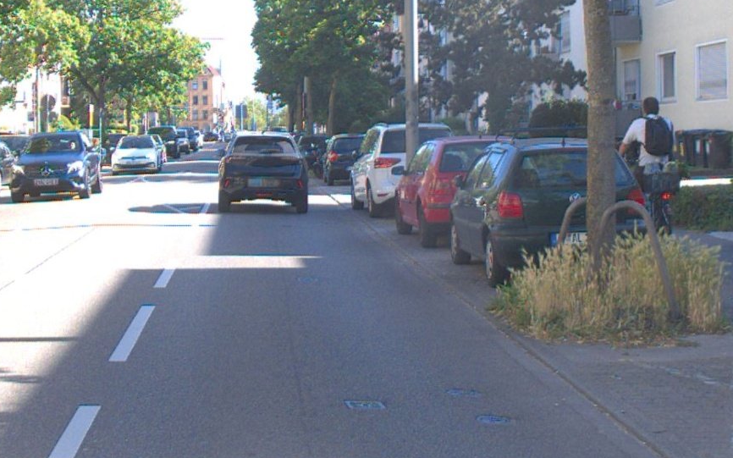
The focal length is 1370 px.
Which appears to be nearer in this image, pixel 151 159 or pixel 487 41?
pixel 487 41

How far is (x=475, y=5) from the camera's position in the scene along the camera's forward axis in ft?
154

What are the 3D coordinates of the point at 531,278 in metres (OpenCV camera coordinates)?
(1.34, 0.38, 11.28)

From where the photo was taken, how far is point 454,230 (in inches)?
640

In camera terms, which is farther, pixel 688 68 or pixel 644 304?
pixel 688 68

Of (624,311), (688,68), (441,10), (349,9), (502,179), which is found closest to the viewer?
(624,311)

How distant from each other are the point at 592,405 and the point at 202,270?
8.25m

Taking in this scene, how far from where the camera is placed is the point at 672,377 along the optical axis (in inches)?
347

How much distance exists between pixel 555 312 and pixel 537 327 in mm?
283

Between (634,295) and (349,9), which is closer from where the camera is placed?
(634,295)

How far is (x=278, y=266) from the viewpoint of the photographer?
53.3ft

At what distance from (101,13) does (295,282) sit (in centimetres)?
6143

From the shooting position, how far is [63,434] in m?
7.14

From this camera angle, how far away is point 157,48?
72.7 m

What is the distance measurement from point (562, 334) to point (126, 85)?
215 feet

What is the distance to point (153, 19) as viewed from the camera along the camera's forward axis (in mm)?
74769

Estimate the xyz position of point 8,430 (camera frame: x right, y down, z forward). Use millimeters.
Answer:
(-1886, 1008, 7185)

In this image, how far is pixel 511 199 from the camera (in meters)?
13.4

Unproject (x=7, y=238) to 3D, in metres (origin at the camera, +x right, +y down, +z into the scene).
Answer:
(-5.58, 0.14, 20.99)

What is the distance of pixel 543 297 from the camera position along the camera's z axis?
11227 millimetres

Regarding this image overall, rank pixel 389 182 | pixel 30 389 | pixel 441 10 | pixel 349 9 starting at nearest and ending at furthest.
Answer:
pixel 30 389, pixel 389 182, pixel 441 10, pixel 349 9

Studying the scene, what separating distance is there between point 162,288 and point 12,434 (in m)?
6.57

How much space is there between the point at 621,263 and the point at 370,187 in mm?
14613
